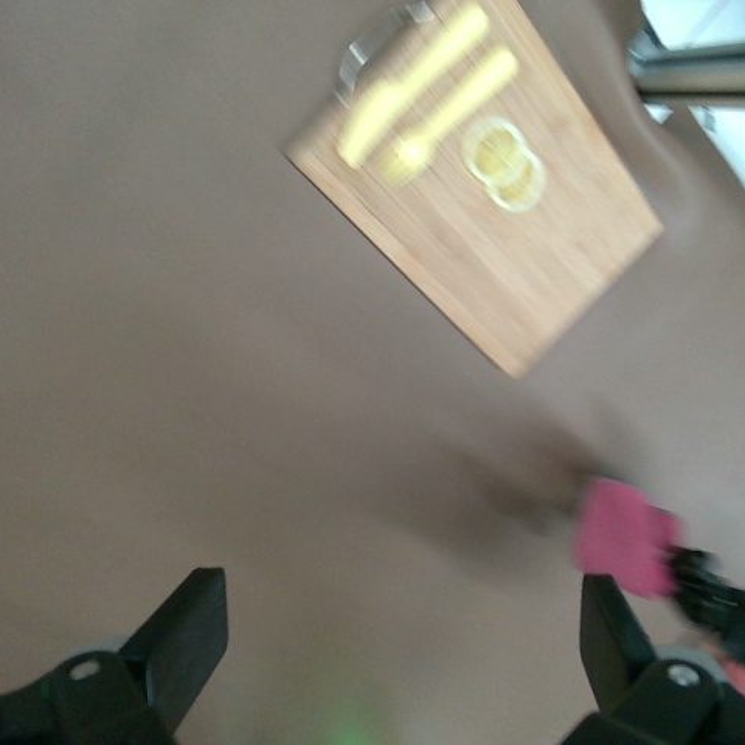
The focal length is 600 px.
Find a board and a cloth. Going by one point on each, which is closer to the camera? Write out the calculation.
Board: pixel (478, 173), depth ~ 57.9 cm
Cloth: pixel (624, 537), depth ~ 69.8 cm
Comparison: 57.9 < 69.8
Closer to the camera: board
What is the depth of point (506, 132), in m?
0.57
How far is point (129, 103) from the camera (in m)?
0.47
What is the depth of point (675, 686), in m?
0.10
